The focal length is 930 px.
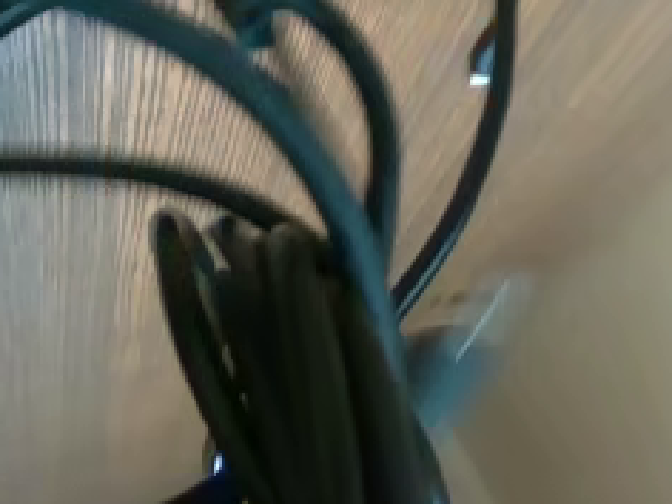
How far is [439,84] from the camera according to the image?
32.2cm

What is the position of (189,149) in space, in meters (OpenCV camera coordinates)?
(-0.042, -0.030, 0.273)

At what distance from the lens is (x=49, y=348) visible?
1.196ft

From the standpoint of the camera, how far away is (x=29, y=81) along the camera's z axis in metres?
0.21

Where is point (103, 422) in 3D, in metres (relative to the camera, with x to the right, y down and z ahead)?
(-0.120, 0.090, 0.493)

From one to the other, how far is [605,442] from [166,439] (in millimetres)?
402

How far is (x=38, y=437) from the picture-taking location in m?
0.46

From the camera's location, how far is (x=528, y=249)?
24.58 inches

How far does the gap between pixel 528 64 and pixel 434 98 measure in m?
0.04

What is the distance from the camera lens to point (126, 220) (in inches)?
11.85

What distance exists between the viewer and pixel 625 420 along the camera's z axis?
0.76 m

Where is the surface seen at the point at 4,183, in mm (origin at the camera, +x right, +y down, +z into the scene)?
(-85, -18, 247)

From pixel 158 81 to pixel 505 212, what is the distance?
313mm

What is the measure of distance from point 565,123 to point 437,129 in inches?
4.05

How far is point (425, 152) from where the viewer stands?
1.227ft

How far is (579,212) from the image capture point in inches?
23.85
